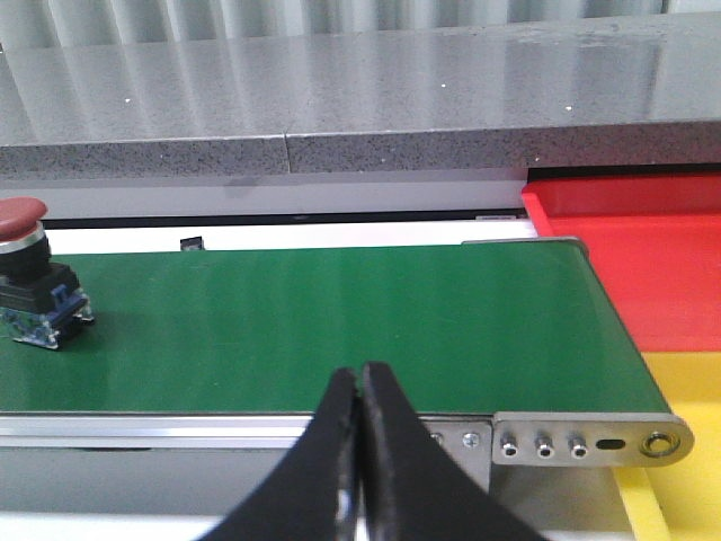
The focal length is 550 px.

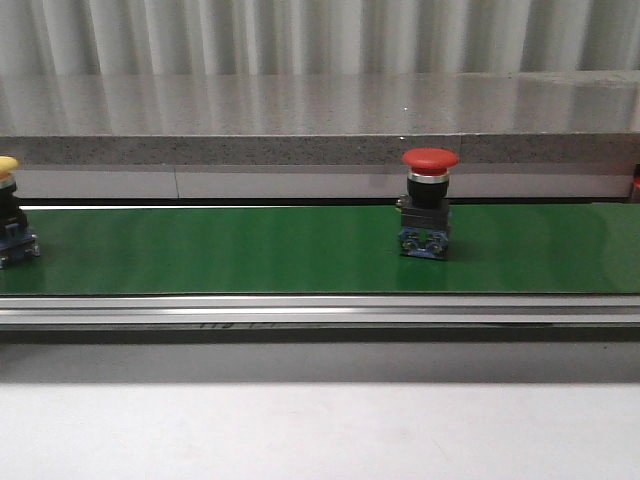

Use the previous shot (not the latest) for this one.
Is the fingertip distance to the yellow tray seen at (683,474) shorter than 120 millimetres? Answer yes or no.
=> No
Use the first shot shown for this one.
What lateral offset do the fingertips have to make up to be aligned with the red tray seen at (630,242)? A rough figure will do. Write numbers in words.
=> Two hundred thirty-one millimetres to the right
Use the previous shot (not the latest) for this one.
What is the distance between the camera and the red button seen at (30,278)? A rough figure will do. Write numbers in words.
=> Two hundred eighty-five millimetres
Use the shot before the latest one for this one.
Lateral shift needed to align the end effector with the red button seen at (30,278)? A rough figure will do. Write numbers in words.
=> One hundred seventy millimetres to the left
